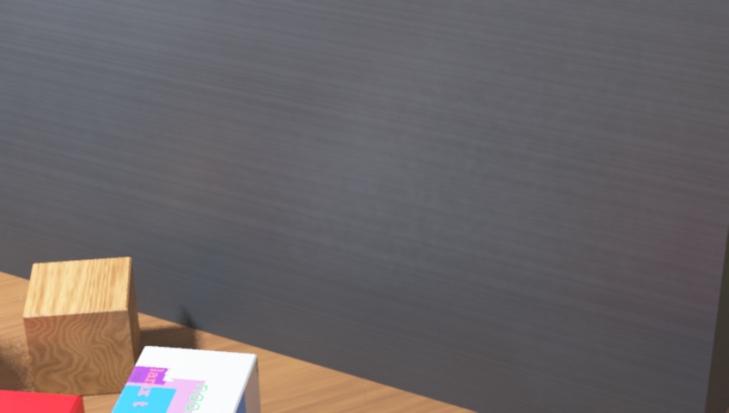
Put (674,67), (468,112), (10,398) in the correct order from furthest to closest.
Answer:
(10,398), (468,112), (674,67)

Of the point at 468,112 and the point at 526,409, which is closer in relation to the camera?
the point at 468,112

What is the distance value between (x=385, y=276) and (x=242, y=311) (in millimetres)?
78

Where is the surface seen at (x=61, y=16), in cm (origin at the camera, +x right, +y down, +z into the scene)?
(-12.4, -7.8, 55.8)

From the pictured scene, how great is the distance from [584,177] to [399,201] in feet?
0.252

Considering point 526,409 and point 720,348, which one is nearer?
point 720,348

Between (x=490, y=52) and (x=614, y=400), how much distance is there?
0.142 metres

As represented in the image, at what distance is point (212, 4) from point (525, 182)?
13.8cm

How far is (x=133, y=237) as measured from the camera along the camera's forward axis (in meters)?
0.595

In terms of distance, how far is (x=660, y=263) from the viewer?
47.6 cm

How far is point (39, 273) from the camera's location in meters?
0.566

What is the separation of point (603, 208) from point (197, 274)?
0.631 ft

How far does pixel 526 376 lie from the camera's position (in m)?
0.526

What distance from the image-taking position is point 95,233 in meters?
0.605

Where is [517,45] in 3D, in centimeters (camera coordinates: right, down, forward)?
(5.3, -5.5, 46.5)

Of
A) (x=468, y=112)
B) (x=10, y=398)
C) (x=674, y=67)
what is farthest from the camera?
(x=10, y=398)

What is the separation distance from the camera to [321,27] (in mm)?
500

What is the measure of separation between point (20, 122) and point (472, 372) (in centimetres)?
22.7

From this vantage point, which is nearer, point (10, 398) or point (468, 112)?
point (468, 112)

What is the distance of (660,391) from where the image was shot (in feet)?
1.640

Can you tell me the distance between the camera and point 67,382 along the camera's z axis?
555mm

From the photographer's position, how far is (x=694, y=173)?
45.5 centimetres

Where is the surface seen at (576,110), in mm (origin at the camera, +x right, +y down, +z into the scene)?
(73, -33, 466)
